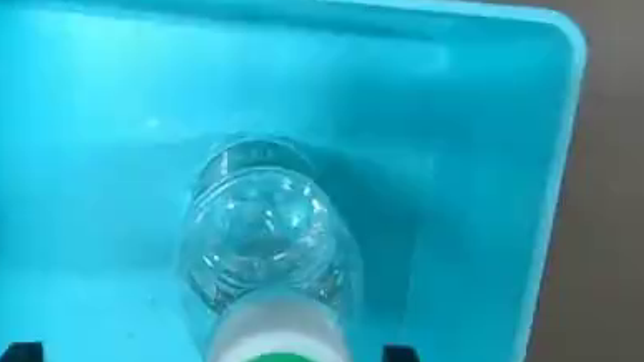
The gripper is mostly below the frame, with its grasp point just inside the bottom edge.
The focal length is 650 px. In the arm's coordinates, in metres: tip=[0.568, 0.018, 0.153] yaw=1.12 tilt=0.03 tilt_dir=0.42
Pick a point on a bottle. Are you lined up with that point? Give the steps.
Bottle: at (271, 259)
Spot straight below the gripper: (216, 360)
Gap right in the picture: about 0.015 m
Gap up in the picture: about 0.018 m
Picture right, in the arm's axes = (cos(yaw), sin(yaw)) = (cos(1.12), sin(1.12)) = (0.436, 0.900)
Picture up, in the arm's axes = (-sin(yaw), cos(yaw)) = (-0.900, 0.436)
Move = gap right * picture right + gap up * picture up = 0.015 * (0.436, 0.900) + 0.018 * (-0.900, 0.436) = (-0.010, 0.021) m
New position = tip + move = (0.568, 0.018) + (-0.010, 0.021) = (0.558, 0.039) m
Distance to move = sqrt((-0.010)^2 + 0.021^2) = 0.023 m
Lined up (within 0.02 m)? 0.023 >= 0.02, so no
